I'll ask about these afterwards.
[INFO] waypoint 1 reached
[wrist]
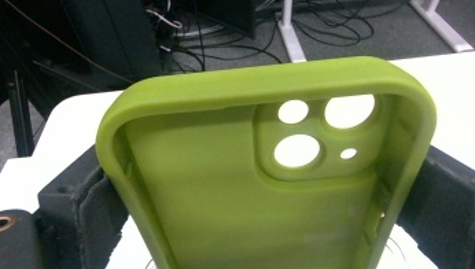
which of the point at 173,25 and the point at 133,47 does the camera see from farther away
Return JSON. {"value": "point at 173,25"}
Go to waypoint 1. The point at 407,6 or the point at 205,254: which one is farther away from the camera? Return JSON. {"value": "point at 407,6"}
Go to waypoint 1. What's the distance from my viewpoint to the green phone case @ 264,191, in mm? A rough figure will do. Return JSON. {"value_mm": 83}
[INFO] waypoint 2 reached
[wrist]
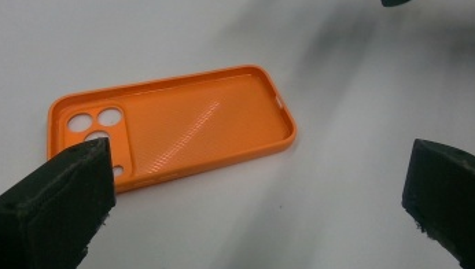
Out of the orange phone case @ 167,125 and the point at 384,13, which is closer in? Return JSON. {"value": "orange phone case @ 167,125"}
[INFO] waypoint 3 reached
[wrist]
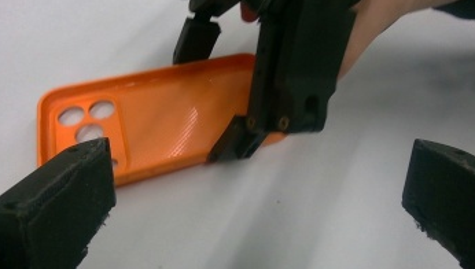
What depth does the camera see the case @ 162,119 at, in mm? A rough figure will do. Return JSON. {"value_mm": 197}
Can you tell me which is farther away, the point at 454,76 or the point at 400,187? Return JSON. {"value": "point at 454,76"}
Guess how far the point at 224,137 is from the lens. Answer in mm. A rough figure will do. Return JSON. {"value_mm": 164}
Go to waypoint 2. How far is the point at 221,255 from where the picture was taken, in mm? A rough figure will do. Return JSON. {"value_mm": 160}
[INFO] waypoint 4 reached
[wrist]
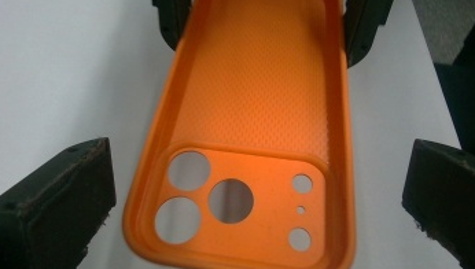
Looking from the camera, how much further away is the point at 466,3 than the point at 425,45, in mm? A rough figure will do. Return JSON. {"value_mm": 819}
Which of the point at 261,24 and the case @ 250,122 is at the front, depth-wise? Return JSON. {"value": "case @ 250,122"}
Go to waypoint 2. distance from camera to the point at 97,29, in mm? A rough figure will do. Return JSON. {"value_mm": 257}
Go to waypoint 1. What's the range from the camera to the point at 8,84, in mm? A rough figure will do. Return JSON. {"value_mm": 931}
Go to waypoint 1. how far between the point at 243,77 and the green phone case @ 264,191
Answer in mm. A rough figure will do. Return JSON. {"value_mm": 34}
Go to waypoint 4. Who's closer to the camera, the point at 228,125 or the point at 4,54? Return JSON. {"value": "point at 228,125"}
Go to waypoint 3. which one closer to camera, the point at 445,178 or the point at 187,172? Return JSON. {"value": "point at 445,178"}
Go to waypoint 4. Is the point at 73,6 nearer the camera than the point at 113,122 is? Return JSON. {"value": false}
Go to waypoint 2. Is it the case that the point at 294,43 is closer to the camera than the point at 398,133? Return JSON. {"value": false}
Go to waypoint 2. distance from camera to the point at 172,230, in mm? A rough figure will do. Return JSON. {"value_mm": 165}
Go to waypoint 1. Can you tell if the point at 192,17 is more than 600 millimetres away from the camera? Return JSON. {"value": true}
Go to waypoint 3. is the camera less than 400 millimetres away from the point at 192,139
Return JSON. {"value": true}
